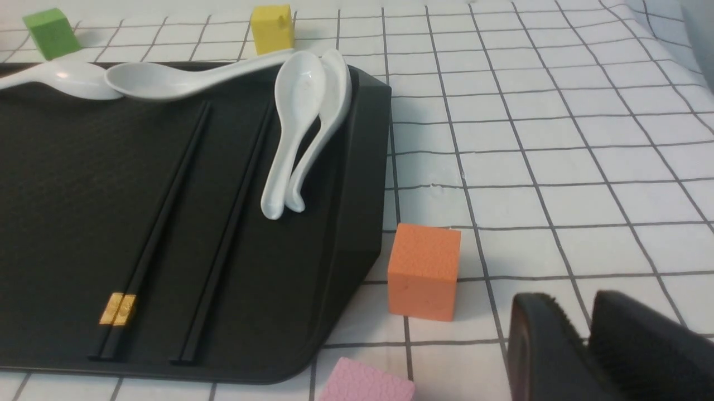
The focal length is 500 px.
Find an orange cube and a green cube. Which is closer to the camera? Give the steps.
Orange cube: pixel (422, 270), depth: about 22.8 cm
Green cube: pixel (48, 24), depth: about 44.3 cm
Depths: 22.8 < 44.3
Closer to the camera: orange cube
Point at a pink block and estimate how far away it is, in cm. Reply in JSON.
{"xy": [358, 383], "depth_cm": 19.8}
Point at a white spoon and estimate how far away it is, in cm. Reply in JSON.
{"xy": [301, 74], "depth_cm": 38.2}
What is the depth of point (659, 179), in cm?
31.0
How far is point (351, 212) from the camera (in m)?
0.267
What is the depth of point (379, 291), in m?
0.255
